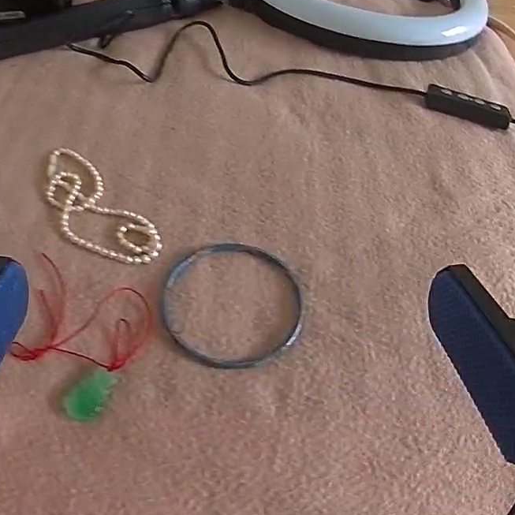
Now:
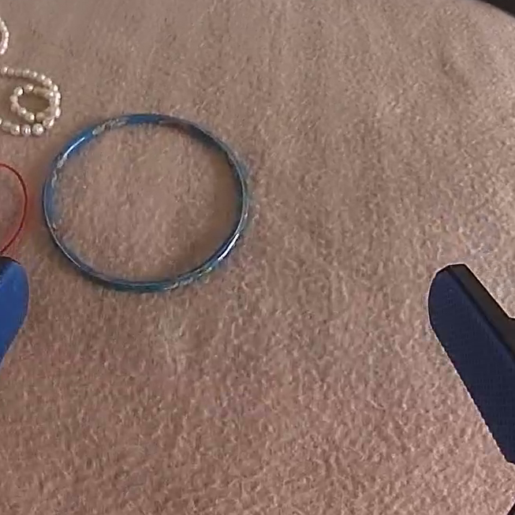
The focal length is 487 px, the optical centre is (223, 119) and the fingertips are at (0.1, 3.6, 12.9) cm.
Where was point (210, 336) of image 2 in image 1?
[289, 392]
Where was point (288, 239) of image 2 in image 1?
[333, 324]
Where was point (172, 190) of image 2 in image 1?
[251, 298]
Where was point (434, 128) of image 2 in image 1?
[428, 236]
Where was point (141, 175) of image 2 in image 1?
[228, 289]
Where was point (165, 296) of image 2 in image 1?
[256, 370]
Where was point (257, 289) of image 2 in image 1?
[316, 358]
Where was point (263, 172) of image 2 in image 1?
[312, 280]
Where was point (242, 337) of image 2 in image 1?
[310, 391]
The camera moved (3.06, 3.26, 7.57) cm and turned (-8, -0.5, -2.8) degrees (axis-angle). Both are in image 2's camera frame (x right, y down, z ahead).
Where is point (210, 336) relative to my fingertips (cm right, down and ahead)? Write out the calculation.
Match in image 1: (289, 392)
Lens distortion: too large to triangulate
Depth by eye: about 13.6 cm
Right of the camera: about -0.4 cm
Down from the camera: about 6.5 cm
Offset = (right, down, depth) - fingertips = (-0.4, 6.5, 13.6) - (0.1, 3.6, 12.9) = (-0.5, 2.9, 0.7) cm
Between the fingers? no
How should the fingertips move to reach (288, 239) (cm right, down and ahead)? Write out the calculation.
Match in image 1: (333, 324)
Lens distortion: too large to triangulate
Depth by eye: about 15.6 cm
Right of the camera: about 2.1 cm
Down from the camera: about 4.0 cm
Offset = (right, down, depth) - fingertips = (2.1, 4.0, 15.6) - (0.1, 3.6, 12.9) = (2.0, 0.4, 2.7) cm
Between the fingers? no
